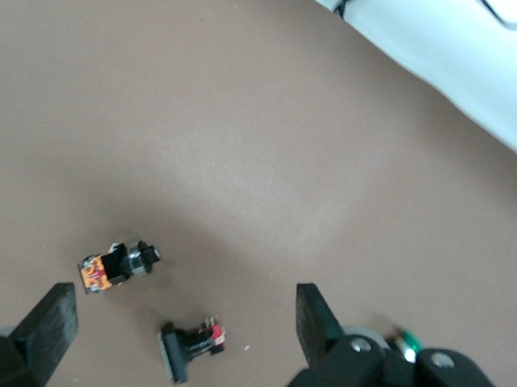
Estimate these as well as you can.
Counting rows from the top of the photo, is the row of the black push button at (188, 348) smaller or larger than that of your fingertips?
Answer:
larger
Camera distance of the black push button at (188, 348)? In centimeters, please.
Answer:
37.5cm
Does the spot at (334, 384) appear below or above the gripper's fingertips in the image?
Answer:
below
